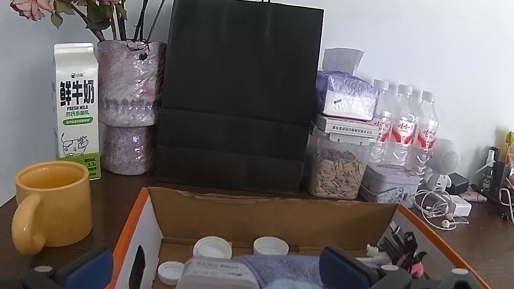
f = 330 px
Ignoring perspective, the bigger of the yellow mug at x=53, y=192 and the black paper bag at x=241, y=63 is the black paper bag.
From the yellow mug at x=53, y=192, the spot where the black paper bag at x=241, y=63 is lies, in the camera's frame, 22 cm right, 20 cm up and 19 cm forward.
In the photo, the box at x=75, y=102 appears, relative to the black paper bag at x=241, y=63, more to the left.
